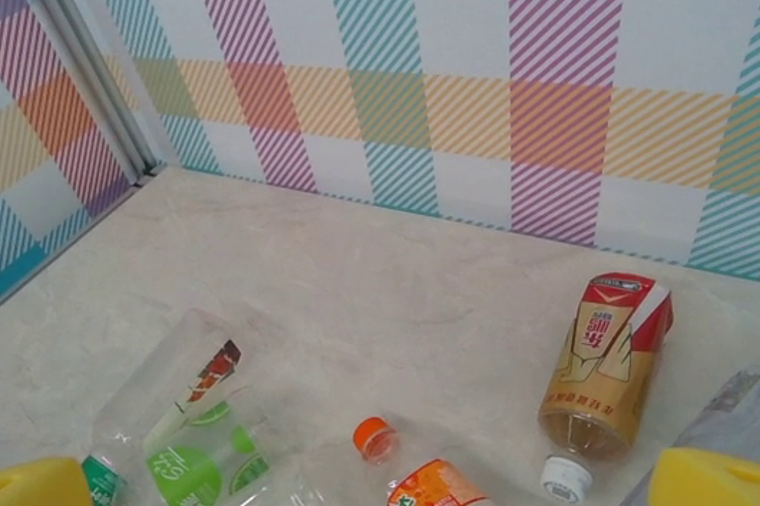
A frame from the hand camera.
Counting only the direction the gripper points, the orange cap at (x=374, y=425) is ahead of the jaw tips by 268 millimeters.
Moving straight along its axis, the tool tip reaches the level of the slim bottle at (x=595, y=397) after 235 millimeters.
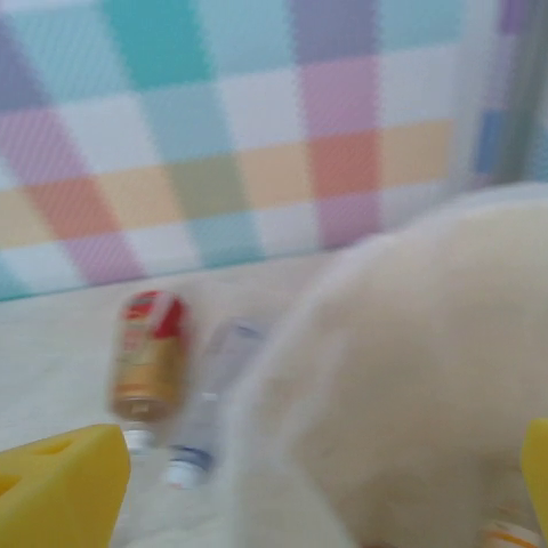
Counting only the direction the gripper points, the slim bottle at (x=146, y=388) is ahead of the jaw tips by 282 millimeters.
Moving straight along its axis, the tool tip reaches the level of the white bag at (x=530, y=301) after 130 millimeters.
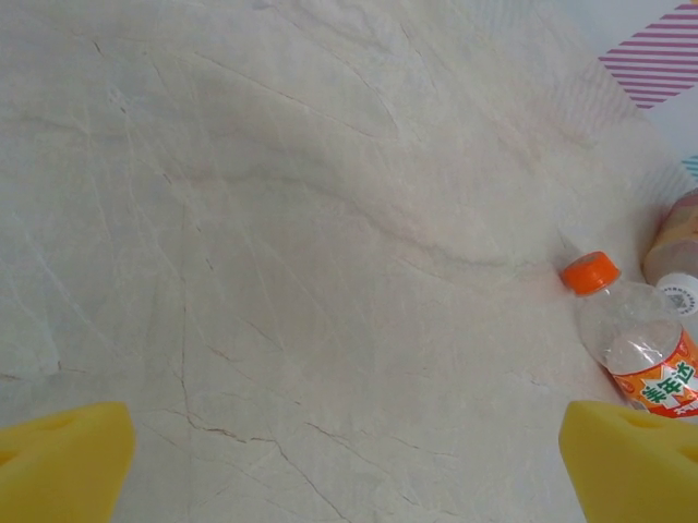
Counting only the direction the gripper points, the orange-cap bottle at (x=630, y=331) is ahead of the jaw tips by 160 millimeters.
Moving straight along its axis, the tool tip reaches the level of the orange cap at (x=592, y=272) after 181 millimeters.
